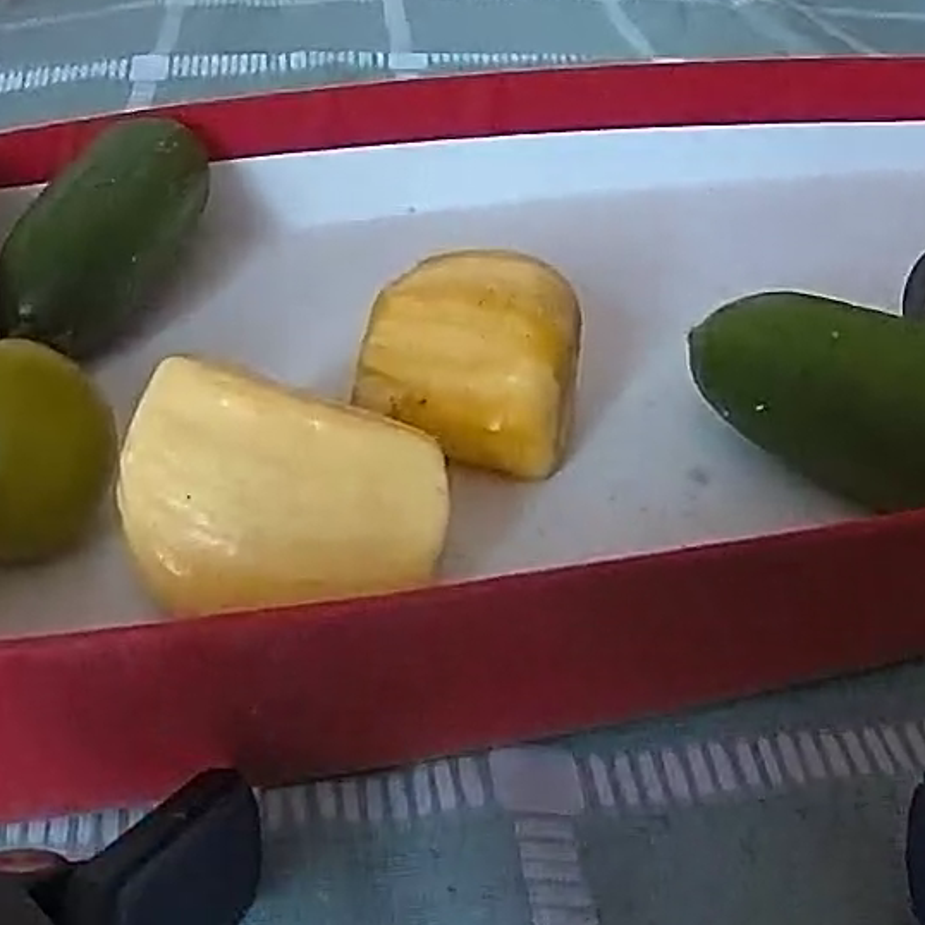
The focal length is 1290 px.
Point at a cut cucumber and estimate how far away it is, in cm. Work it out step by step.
Position in the image: (869, 401)
Opposite edges: (837, 497), (891, 315)
Span in the image = sqrt((891 - 837)**2 + (497 - 315)**2) = 190 px
Actual span ~ 3.3 cm
Depth = focal length * actual span / span in the image = 1290 * 3.3 / 190 = 22.4 cm
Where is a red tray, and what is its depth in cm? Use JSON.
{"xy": [430, 655], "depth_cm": 15.7}
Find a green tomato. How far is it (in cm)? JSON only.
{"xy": [18, 449], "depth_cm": 18.6}
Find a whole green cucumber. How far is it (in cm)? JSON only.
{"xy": [104, 234], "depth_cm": 24.9}
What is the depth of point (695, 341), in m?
0.23
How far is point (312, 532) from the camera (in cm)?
18.4
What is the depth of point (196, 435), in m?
0.18
